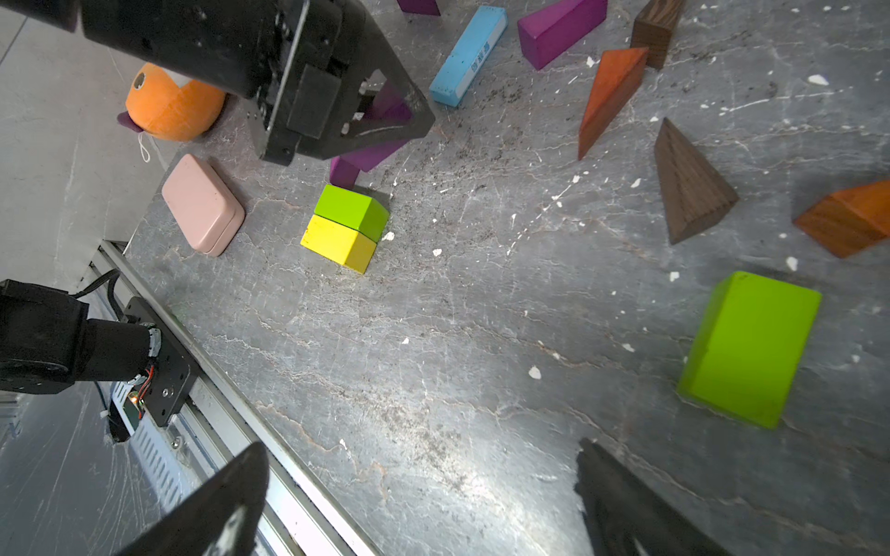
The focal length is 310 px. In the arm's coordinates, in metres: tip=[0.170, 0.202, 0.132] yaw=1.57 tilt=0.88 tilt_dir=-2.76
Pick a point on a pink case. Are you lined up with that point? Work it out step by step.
Pink case: at (205, 207)
Spot straight below the gripper: (510, 424)
Offset right in the picture ≈ -0.337 m
Offset up in the picture ≈ 0.213 m
Picture right, in the arm's axes = (cos(yaw), sin(yaw)) = (cos(1.57), sin(1.57)) = (0.001, 1.000)
Picture up, in the arm's axes = (-sin(yaw), cos(yaw)) = (-1.000, 0.001)
Move = offset right * picture right + offset up * picture up = -0.337 * (0.001, 1.000) + 0.213 * (-1.000, 0.001) = (-0.213, -0.337) m
New position = tip + move = (0.170, 0.202) + (-0.213, -0.337) = (-0.043, -0.135) m
Length of the move = sqrt((-0.213)^2 + (-0.337)^2) = 0.399 m
Lined up (within 0.02 m)? 0.399 >= 0.02, so no
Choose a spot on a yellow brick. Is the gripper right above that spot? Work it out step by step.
Yellow brick: at (329, 238)
Spot straight below the gripper: (510, 424)
Offset right in the picture ≈ -0.138 m
Offset up in the picture ≈ 0.136 m
Picture right, in the arm's axes = (cos(yaw), sin(yaw)) = (cos(1.57), sin(1.57)) = (0.001, 1.000)
Picture up, in the arm's axes = (-sin(yaw), cos(yaw)) = (-1.000, 0.001)
Move = offset right * picture right + offset up * picture up = -0.138 * (0.001, 1.000) + 0.136 * (-1.000, 0.001) = (-0.136, -0.138) m
New position = tip + move = (0.170, 0.202) + (-0.136, -0.138) = (0.034, 0.064) m
Length of the move = sqrt((-0.136)^2 + (-0.138)^2) = 0.194 m
Lined up (within 0.02 m)? 0.194 >= 0.02, so no
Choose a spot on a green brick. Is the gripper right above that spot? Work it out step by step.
Green brick: at (749, 342)
Spot straight below the gripper: (510, 424)
Offset right in the picture ≈ 0.117 m
Offset up in the picture ≈ 0.039 m
Picture right, in the arm's axes = (cos(yaw), sin(yaw)) = (cos(1.57), sin(1.57)) = (0.001, 1.000)
Picture up, in the arm's axes = (-sin(yaw), cos(yaw)) = (-1.000, 0.001)
Move = offset right * picture right + offset up * picture up = 0.117 * (0.001, 1.000) + 0.039 * (-1.000, 0.001) = (-0.039, 0.117) m
New position = tip + move = (0.170, 0.202) + (-0.039, 0.117) = (0.131, 0.319) m
Length of the move = sqrt((-0.039)^2 + 0.117^2) = 0.123 m
Lined up (within 0.02 m)? 0.123 >= 0.02, so no
